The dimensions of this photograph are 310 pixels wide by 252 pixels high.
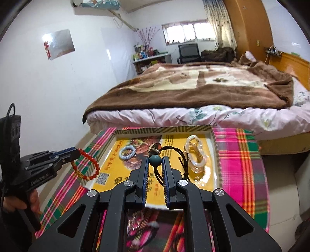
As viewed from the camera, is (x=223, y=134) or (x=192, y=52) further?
(x=192, y=52)

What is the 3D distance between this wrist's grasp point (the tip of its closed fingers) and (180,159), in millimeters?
166

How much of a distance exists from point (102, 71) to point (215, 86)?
1621 mm

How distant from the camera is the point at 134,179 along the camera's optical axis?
0.086 meters

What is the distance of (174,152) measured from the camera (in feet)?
1.015

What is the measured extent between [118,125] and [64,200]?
52.9 cm

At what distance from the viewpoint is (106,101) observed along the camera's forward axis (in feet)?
2.616

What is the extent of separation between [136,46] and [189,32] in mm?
1277

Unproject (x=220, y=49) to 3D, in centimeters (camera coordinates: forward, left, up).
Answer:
(168.1, -130.2, 158.9)

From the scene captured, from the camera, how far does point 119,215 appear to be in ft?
0.158

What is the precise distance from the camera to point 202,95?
0.645 meters

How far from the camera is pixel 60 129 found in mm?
1055

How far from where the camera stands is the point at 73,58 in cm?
105.8

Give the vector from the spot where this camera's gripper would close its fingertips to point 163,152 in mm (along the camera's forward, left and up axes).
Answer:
(185, -25, -24)

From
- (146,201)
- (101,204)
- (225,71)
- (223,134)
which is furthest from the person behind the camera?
(225,71)

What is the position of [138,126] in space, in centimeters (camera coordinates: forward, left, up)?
(65.2, 8.8, 2.0)

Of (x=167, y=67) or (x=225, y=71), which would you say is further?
(x=167, y=67)

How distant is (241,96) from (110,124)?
2.792ft

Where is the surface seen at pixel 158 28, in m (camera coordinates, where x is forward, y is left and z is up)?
(1.963, -0.101, 2.296)

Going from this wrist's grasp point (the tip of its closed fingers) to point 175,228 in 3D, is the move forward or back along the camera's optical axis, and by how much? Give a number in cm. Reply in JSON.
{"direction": "forward", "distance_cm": 3.2}

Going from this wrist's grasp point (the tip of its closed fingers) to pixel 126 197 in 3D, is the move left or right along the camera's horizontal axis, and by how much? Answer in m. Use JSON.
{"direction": "left", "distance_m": 0.019}

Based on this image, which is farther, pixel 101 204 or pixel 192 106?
pixel 192 106

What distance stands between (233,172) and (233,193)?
50 mm

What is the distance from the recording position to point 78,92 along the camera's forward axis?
125.0 centimetres

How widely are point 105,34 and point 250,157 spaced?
7.803ft

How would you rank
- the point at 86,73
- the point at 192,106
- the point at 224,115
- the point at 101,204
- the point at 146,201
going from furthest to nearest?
1. the point at 86,73
2. the point at 192,106
3. the point at 224,115
4. the point at 146,201
5. the point at 101,204

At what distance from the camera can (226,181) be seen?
0.673ft
